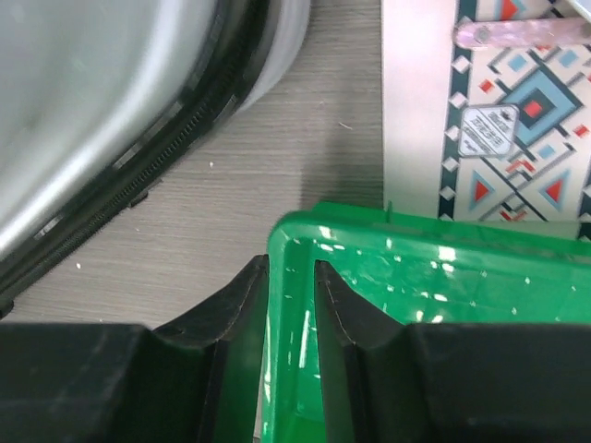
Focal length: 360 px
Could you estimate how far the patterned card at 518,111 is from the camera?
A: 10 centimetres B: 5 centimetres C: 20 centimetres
C
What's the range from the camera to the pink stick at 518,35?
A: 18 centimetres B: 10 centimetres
A
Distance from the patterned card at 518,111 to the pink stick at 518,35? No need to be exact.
4 centimetres
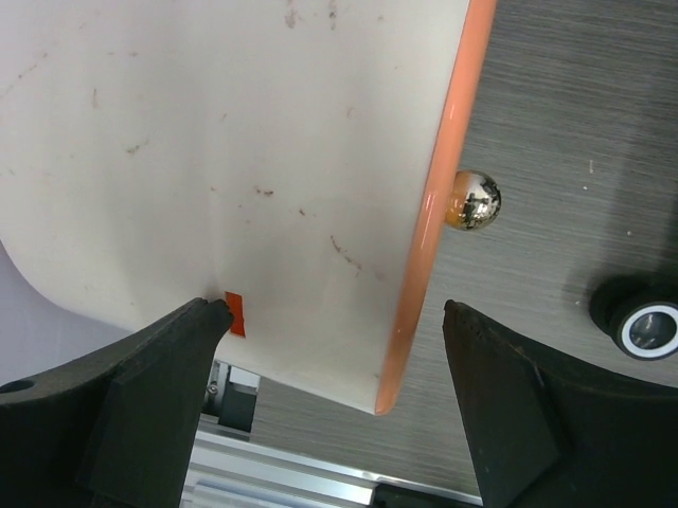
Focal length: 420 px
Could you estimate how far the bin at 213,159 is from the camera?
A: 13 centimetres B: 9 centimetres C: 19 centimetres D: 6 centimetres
A
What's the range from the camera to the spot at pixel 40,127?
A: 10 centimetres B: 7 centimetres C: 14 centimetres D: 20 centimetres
C
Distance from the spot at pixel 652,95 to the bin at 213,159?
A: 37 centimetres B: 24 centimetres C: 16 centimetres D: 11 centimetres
A
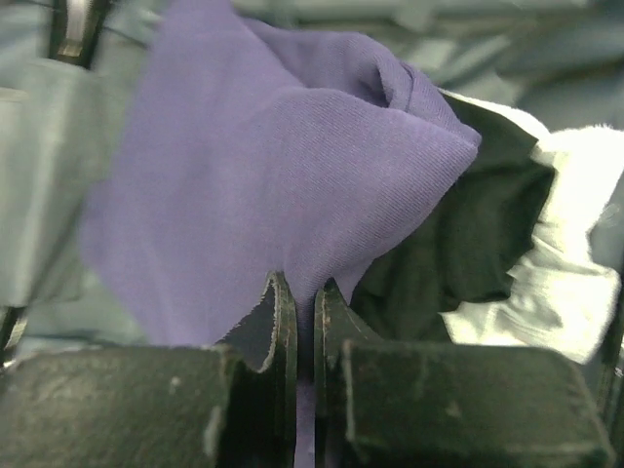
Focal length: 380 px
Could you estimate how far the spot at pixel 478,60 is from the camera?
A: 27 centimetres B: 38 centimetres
A
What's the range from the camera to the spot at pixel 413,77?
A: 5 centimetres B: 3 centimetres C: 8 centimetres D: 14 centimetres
D
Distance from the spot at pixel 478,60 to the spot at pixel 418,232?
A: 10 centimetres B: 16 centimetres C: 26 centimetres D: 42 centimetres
B
